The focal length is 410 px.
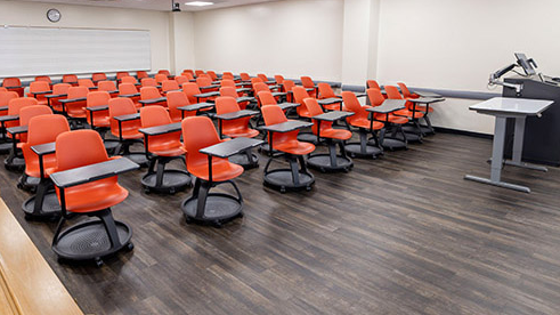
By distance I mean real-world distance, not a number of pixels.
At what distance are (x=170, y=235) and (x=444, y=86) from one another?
6.62 metres

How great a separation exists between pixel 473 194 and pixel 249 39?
836 cm

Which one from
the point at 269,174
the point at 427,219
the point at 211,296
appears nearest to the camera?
the point at 211,296

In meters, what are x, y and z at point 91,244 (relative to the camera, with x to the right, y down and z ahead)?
(-1.57, 0.73, 3.28)

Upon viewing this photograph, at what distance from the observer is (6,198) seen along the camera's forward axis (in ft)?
13.9

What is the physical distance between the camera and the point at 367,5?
865cm

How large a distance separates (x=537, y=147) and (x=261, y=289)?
5.13 meters

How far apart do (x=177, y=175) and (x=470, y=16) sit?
603 centimetres

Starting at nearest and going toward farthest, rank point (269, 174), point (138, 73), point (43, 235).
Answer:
point (43, 235) → point (269, 174) → point (138, 73)

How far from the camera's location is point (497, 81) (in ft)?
20.4

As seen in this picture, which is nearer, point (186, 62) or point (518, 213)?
point (518, 213)

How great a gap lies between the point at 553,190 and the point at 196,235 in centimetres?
421

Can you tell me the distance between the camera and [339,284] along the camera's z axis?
300 centimetres

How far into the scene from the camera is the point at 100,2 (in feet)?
33.9

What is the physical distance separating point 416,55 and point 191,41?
762 cm

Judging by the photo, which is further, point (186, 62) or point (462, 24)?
point (186, 62)

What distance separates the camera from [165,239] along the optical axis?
3.52 meters

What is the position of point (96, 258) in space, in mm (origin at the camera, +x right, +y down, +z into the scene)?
(-1408, 774, 3026)

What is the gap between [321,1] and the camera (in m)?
9.89

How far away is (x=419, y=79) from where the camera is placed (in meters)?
8.68

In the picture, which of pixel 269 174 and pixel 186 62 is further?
pixel 186 62

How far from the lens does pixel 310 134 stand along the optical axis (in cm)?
761

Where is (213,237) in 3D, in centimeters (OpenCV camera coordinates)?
(-59, 71, 360)
